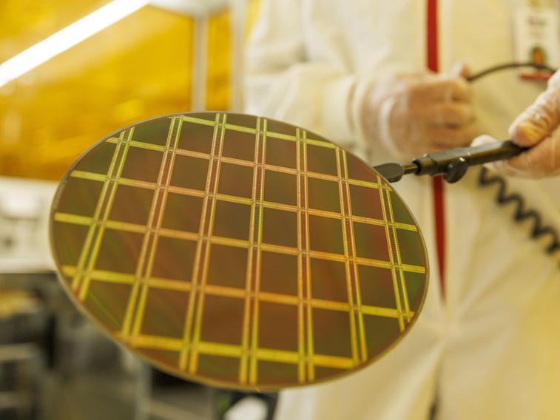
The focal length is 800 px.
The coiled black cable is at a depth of 745 millimetres.
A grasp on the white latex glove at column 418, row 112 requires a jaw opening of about 95 millimetres.
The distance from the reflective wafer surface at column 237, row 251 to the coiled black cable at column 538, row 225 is 400 millimetres.
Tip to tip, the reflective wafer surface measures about 202 millimetres.
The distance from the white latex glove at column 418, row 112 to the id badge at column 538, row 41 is 149 millimetres.
